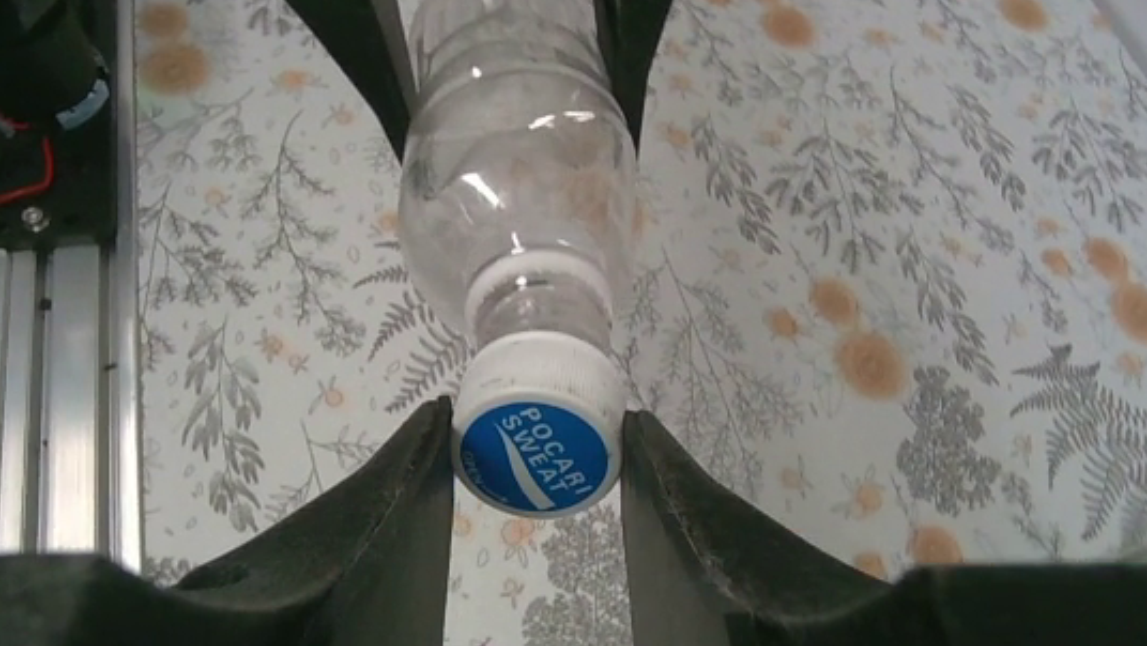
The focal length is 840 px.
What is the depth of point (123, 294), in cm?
42.5
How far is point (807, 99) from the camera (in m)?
0.561
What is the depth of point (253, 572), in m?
0.076
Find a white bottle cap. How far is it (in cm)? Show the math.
Position in the image: (542, 396)
Edges: (529, 516), (546, 333)
Apparent size = sqrt((546 - 529)^2 + (516 - 333)^2) = 184 px
True size: about 3.2 cm
Depth = focal length * true size / apparent size = 840 * 3.2 / 184 = 14.6 cm
